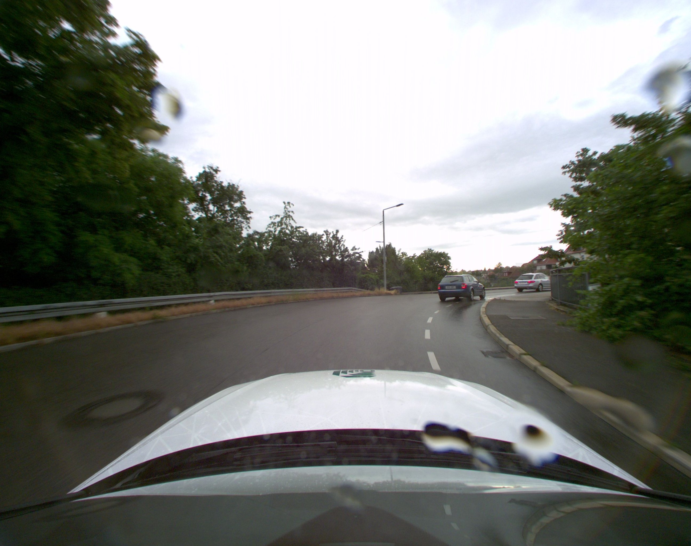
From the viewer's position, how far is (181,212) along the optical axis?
14690mm

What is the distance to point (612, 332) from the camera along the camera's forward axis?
4.79m

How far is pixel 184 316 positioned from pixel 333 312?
5.31m

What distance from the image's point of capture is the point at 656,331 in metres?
4.47

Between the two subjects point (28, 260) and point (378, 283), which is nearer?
point (28, 260)

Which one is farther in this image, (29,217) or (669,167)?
(29,217)

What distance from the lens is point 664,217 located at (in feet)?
13.1

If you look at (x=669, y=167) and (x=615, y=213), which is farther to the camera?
(x=615, y=213)

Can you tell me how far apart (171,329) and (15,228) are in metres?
4.94

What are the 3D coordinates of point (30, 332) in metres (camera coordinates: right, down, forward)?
(-6.75, 1.27, 5.46)

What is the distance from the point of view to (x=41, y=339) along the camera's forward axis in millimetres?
5503

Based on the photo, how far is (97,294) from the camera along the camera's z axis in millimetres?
9867

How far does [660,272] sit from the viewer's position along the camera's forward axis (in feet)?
16.3

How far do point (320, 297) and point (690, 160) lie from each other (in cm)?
1628

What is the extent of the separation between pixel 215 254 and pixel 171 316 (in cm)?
545

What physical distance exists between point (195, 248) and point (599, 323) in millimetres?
15829

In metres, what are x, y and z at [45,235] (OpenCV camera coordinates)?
(-9.20, -1.08, 7.81)

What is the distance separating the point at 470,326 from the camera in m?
7.03

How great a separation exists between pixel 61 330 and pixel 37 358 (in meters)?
1.66

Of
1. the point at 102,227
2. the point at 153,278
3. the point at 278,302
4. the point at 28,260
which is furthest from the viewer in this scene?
the point at 278,302

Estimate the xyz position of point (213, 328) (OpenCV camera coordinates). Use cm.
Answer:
(-383, 159, 727)

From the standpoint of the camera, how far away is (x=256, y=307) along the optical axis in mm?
12127

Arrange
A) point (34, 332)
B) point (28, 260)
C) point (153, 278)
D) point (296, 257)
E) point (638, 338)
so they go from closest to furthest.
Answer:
1. point (638, 338)
2. point (34, 332)
3. point (28, 260)
4. point (153, 278)
5. point (296, 257)
